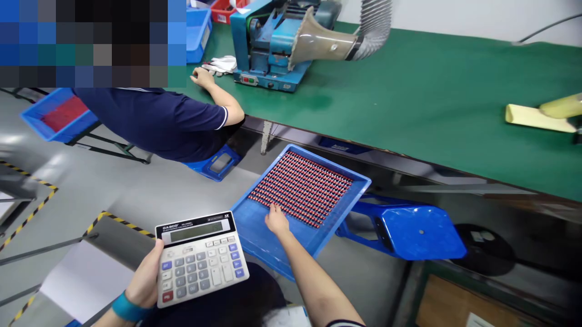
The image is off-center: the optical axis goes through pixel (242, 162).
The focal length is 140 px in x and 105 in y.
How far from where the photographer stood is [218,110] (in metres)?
0.466

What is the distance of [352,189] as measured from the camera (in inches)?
23.77

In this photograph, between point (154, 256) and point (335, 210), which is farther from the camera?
point (335, 210)

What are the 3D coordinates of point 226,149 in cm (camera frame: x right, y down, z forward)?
(-11.0, -11.9, 95.9)

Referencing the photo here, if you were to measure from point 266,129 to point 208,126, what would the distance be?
37.8 cm

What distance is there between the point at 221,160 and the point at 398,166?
136.1 centimetres

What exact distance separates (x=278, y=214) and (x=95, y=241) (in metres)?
1.825

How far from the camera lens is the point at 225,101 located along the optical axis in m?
0.519

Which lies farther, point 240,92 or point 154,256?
point 240,92

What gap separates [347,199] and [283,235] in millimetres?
382

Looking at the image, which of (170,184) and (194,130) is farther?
(170,184)

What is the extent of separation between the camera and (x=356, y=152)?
1.072 metres

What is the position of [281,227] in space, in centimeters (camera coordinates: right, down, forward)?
(12.2, 26.9, 44.5)

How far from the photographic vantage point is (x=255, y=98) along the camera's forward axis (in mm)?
666

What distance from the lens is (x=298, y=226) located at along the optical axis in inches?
22.72

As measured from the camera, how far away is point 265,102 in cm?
67.1

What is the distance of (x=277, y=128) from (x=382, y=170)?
95.5cm

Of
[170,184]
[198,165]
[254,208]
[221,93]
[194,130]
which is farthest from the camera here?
[170,184]

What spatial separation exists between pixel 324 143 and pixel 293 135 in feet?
0.815

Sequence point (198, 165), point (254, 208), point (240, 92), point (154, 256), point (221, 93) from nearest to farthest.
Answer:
point (154, 256), point (221, 93), point (254, 208), point (240, 92), point (198, 165)

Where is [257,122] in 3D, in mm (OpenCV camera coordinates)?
(119, -447, 1193)

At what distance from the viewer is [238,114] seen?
0.532 m

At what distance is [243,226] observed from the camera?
589mm
